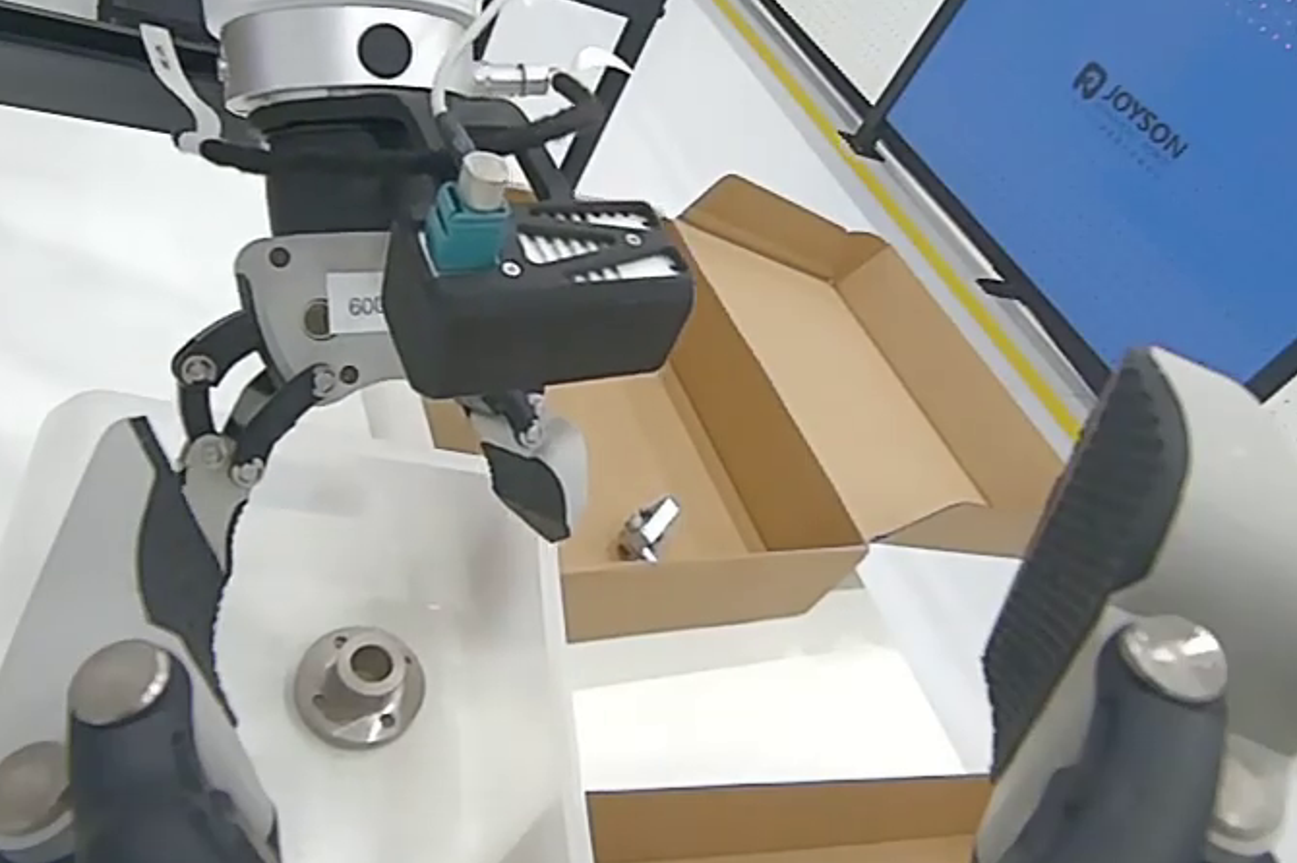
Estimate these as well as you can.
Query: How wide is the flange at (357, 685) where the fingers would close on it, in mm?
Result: Around 53 millimetres.
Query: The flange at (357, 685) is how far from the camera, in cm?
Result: Around 38.0 centimetres.
